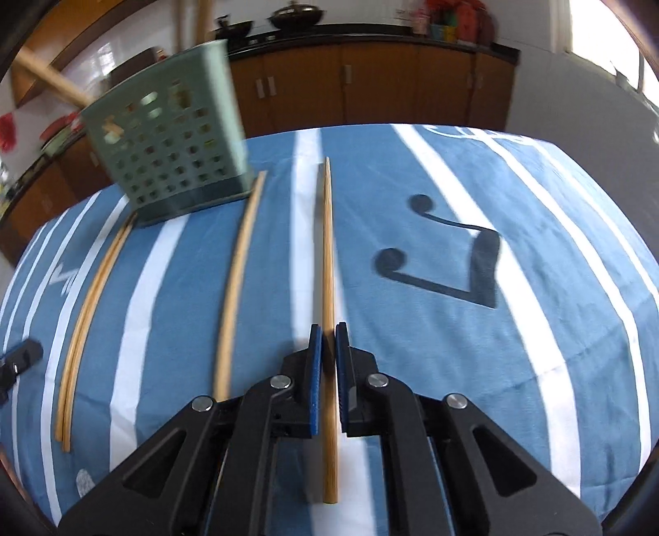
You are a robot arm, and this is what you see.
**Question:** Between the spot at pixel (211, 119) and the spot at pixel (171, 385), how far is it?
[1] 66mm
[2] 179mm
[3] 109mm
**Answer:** 2

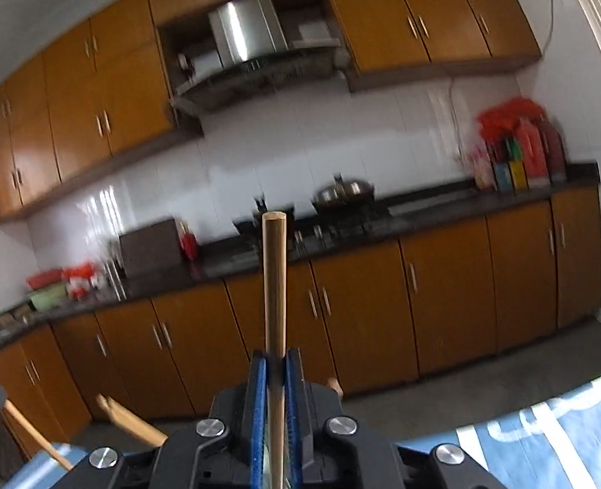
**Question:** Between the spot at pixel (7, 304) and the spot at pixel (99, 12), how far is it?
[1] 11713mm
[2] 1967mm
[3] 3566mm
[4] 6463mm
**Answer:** 2

